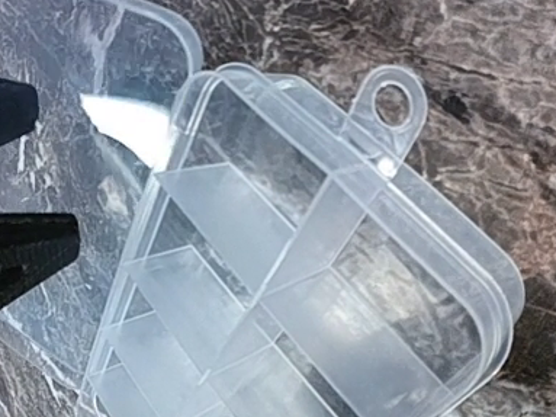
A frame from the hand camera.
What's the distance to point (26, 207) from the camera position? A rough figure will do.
about 0.19 m
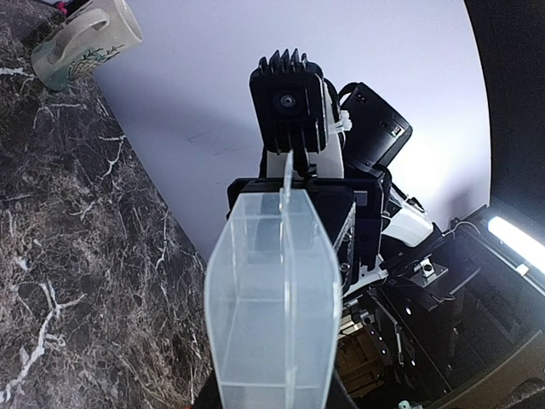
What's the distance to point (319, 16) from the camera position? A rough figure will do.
about 0.54 m
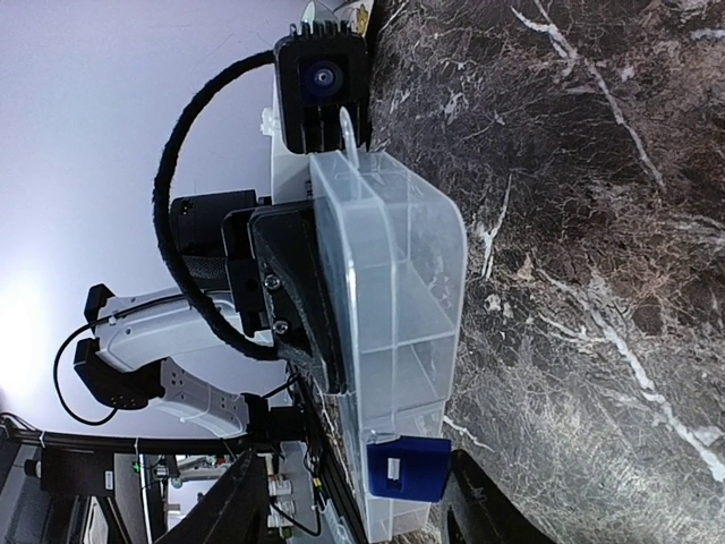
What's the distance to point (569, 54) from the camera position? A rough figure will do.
about 0.17 m
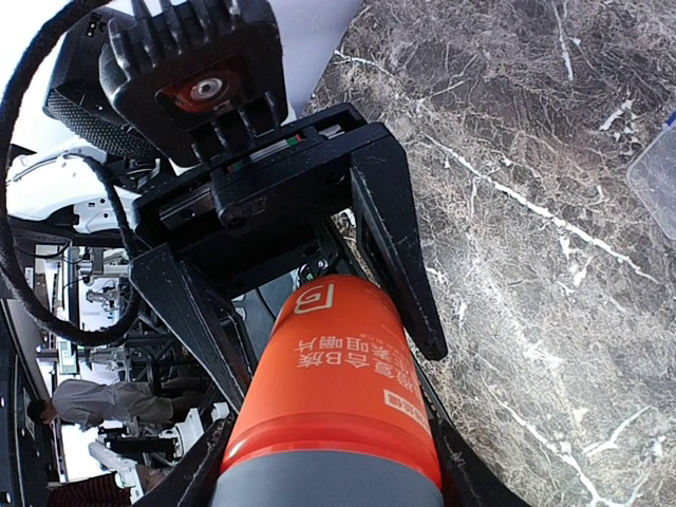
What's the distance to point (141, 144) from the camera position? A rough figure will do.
about 0.19 m
